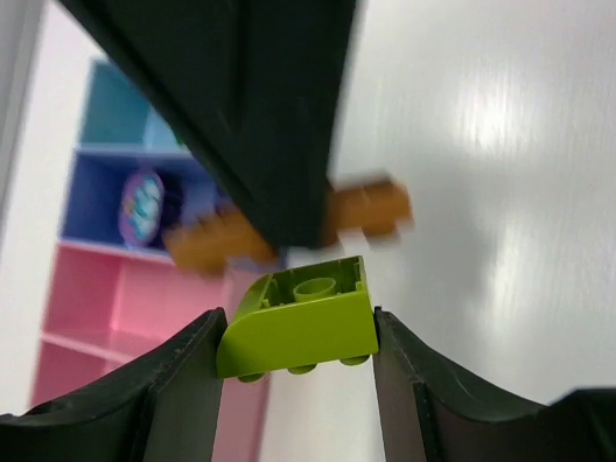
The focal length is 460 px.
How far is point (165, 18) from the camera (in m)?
0.088
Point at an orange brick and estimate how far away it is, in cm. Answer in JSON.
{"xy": [366, 207], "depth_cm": 11.4}
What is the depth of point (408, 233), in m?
0.324
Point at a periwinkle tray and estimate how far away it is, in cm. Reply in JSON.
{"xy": [92, 200], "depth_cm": 37.5}
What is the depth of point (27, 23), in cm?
53.1
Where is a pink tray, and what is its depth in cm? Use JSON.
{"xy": [83, 323], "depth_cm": 38.2}
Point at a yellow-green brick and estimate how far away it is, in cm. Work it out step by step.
Pixel: (301, 316)
Opposite edges: (224, 333), (371, 307)
Size in the image = √((371 − 224)² + (333 − 307)²) = 149 px
True size ≈ 4.1 cm
Depth = focal length × true size ÷ size in the image = 460 × 4.1 ÷ 149 = 12.7 cm
